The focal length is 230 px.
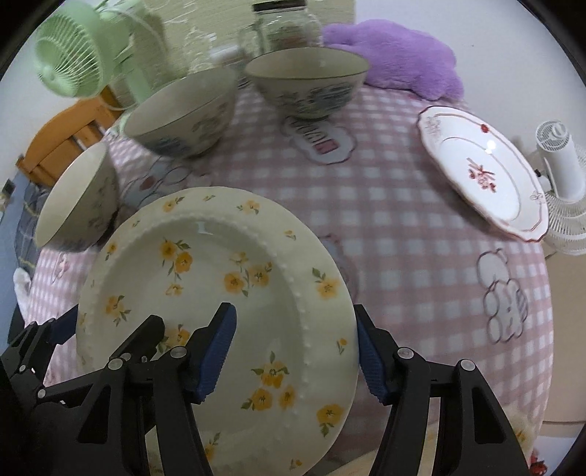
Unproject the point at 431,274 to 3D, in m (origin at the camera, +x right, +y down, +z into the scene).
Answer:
(0.098, 0.016, 0.137)

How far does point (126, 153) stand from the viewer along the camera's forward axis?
0.248 metres

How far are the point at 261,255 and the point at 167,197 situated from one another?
88mm

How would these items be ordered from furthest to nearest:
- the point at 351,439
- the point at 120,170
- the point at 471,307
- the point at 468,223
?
the point at 120,170 > the point at 468,223 > the point at 471,307 > the point at 351,439

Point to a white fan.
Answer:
[564,182]

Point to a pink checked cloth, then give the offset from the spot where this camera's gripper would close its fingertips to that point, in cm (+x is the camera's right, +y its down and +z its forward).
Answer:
(403,227), offset (8.2, -5.4, 2.5)

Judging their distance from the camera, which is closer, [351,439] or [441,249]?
[351,439]

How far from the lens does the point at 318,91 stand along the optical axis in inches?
6.01

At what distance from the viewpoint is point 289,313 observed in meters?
0.109

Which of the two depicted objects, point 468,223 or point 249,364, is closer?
point 249,364

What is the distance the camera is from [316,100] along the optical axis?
0.164 metres

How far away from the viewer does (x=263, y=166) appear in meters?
0.192

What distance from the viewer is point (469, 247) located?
14.1 cm

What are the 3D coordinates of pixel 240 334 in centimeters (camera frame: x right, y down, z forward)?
(-3.0, 4.9, 12.3)

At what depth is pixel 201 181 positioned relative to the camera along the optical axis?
7.65 inches

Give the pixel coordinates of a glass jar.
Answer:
[282,22]

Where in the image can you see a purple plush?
[396,59]

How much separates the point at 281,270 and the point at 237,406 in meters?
0.082

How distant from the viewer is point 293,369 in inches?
3.84

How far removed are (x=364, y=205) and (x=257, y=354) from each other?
129mm

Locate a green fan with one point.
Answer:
[69,62]

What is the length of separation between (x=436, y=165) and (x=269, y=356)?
0.582ft
